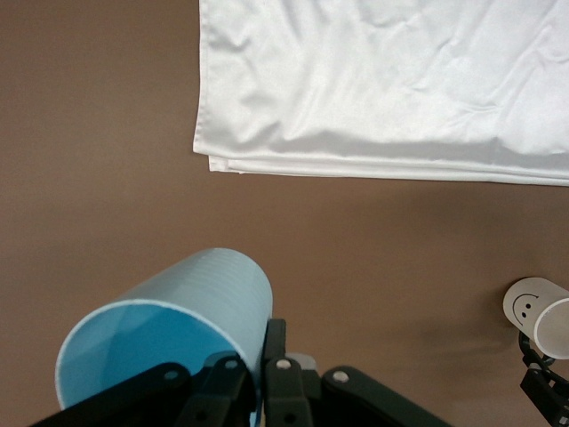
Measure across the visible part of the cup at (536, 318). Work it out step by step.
Physical span ≈ 10.1 cm
Edge pixels: (536, 277), (536, 343)
Span in pixels = 343 - 277 = 66 px
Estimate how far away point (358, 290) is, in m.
0.56
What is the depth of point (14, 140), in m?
0.52
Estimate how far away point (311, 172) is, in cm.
51.2
